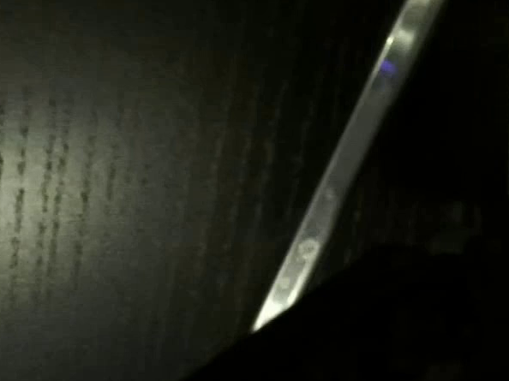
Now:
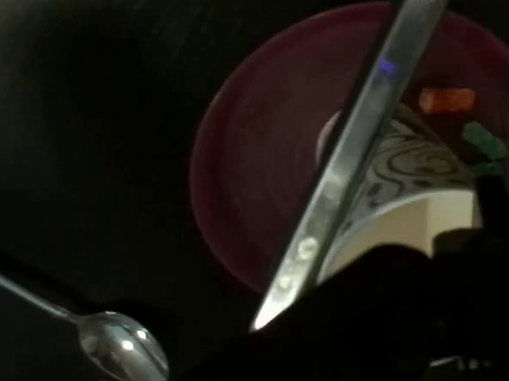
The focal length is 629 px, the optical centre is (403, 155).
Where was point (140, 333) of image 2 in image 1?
out of view
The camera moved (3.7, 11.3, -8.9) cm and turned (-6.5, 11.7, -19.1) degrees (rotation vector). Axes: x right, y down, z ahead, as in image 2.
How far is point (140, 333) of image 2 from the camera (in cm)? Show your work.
In image 1: out of view, so can't triangulate
Depth by eye: about 35.8 cm
